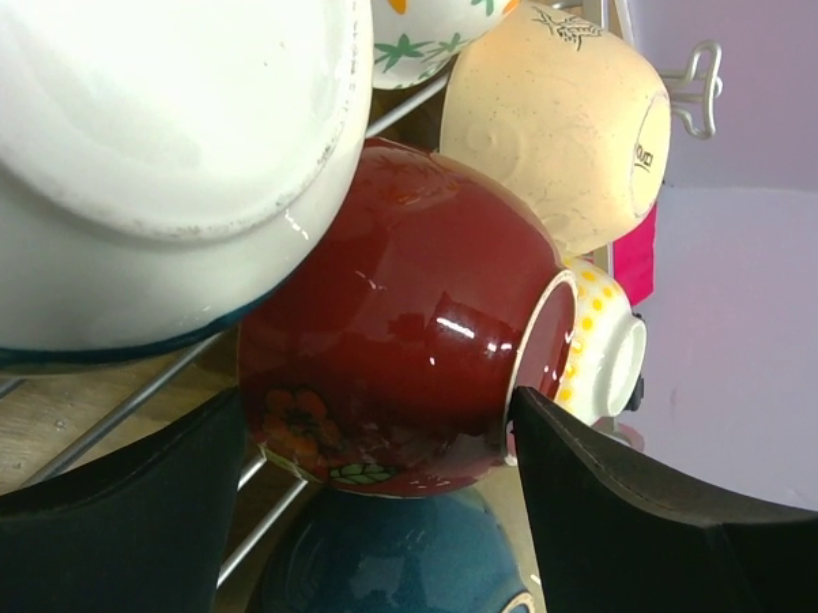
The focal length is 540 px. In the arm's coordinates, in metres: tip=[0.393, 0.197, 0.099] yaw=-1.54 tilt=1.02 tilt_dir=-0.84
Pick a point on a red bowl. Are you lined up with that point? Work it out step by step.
Red bowl: pixel (385, 313)
Spot straight below the gripper: (379, 400)
Gap right in the picture ≈ -0.011 m
Gap up in the picture ≈ 0.028 m
Picture right, in the arm's axes = (cos(yaw), sin(yaw)) = (cos(-1.54), sin(-1.54)) = (0.031, -1.000)
Picture up, in the arm's axes = (-sin(yaw), cos(yaw)) = (1.000, 0.031)
Move = gap right · picture right + gap up · picture up = -0.011 · (0.031, -1.000) + 0.028 · (1.000, 0.031) = (0.028, 0.012) m
Target = tip + move = (0.393, 0.197) + (0.028, 0.012) = (0.421, 0.209) m
Length of the move = √(0.028² + 0.012²) = 0.030 m
Lined up (within 0.02 m)? 0.030 ≥ 0.02, so no
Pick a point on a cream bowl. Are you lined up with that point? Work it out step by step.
Cream bowl: pixel (561, 123)
Spot straight below the gripper: (379, 400)
Gap right in the picture ≈ 0.088 m
Gap up in the picture ≈ 0.076 m
Picture right, in the arm's axes = (cos(yaw), sin(yaw)) = (cos(-1.54), sin(-1.54)) = (0.031, -1.000)
Picture up, in the arm's axes = (-sin(yaw), cos(yaw)) = (1.000, 0.031)
Move = gap right · picture right + gap up · picture up = 0.088 · (0.031, -1.000) + 0.076 · (1.000, 0.031) = (0.079, -0.086) m
Target = tip + move = (0.393, 0.197) + (0.079, -0.086) = (0.472, 0.111) m
Length of the move = √(0.079² + (-0.086)²) = 0.117 m
Lined up (within 0.02 m)? 0.117 ≥ 0.02, so no
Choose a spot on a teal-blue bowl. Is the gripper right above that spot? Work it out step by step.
Teal-blue bowl: pixel (385, 574)
Spot straight below the gripper: (379, 400)
Gap right in the picture ≈ 0.002 m
Gap up in the picture ≈ -0.061 m
Picture right, in the arm's axes = (cos(yaw), sin(yaw)) = (cos(-1.54), sin(-1.54)) = (0.031, -1.000)
Picture up, in the arm's axes = (-sin(yaw), cos(yaw)) = (1.000, 0.031)
Move = gap right · picture right + gap up · picture up = 0.002 · (0.031, -1.000) + (-0.061) · (1.000, 0.031) = (-0.061, -0.004) m
Target = tip + move = (0.393, 0.197) + (-0.061, -0.004) = (0.332, 0.193) m
Length of the move = √((-0.061)² + (-0.004)²) = 0.061 m
Lined up (within 0.02 m)? 0.061 ≥ 0.02, so no
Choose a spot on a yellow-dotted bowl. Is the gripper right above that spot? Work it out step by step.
Yellow-dotted bowl: pixel (602, 348)
Spot straight below the gripper: (379, 400)
Gap right in the picture ≈ 0.151 m
Gap up in the picture ≈ -0.024 m (as if seen from straight overhead; perspective puts the point's pixel above the landing spot)
Picture right, in the arm's axes = (cos(yaw), sin(yaw)) = (cos(-1.54), sin(-1.54)) = (0.031, -1.000)
Picture up, in the arm's axes = (-sin(yaw), cos(yaw)) = (1.000, 0.031)
Move = gap right · picture right + gap up · picture up = 0.151 · (0.031, -1.000) + (-0.024) · (1.000, 0.031) = (-0.019, -0.152) m
Target = tip + move = (0.393, 0.197) + (-0.019, -0.152) = (0.374, 0.045) m
Length of the move = √((-0.019)² + (-0.152)²) = 0.153 m
Lined up (within 0.02 m)? 0.153 ≥ 0.02, so no
